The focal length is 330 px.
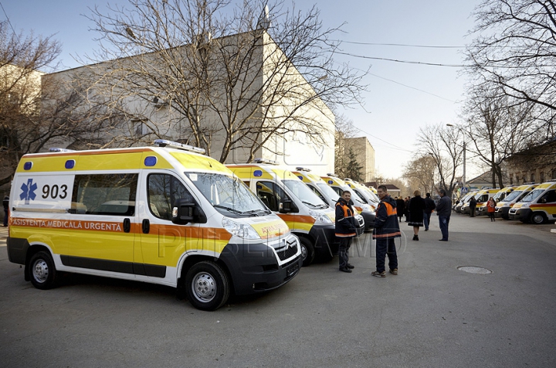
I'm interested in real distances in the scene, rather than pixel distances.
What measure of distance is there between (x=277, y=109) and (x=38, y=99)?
13.6 m

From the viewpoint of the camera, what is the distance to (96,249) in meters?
5.59

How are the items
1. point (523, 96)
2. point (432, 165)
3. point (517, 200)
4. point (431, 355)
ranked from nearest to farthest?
point (431, 355) < point (523, 96) < point (517, 200) < point (432, 165)

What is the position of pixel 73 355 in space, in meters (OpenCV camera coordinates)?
(-2.29, 1.92, 3.71)

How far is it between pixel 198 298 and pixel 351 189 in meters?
10.6

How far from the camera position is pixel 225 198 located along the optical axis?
18.2 ft

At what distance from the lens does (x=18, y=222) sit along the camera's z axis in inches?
252

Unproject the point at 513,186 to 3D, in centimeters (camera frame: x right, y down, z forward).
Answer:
(1987, 23, 2783)

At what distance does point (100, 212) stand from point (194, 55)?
809cm

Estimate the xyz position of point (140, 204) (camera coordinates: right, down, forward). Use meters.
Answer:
(-2.22, 0.33, 5.34)

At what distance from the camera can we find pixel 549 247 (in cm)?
1068

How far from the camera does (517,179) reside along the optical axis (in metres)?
50.1

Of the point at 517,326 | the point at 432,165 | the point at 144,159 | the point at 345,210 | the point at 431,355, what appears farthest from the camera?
the point at 432,165

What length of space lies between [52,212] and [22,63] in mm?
16576

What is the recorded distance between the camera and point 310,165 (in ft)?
85.4

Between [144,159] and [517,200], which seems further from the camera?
[517,200]

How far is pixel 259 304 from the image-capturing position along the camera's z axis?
17.4 ft

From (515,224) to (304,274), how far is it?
59.5 feet

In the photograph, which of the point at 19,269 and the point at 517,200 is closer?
the point at 19,269

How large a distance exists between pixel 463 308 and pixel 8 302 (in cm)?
733

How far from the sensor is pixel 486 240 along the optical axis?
1223cm

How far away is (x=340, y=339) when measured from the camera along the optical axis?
4.04 meters

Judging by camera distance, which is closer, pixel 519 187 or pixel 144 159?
pixel 144 159
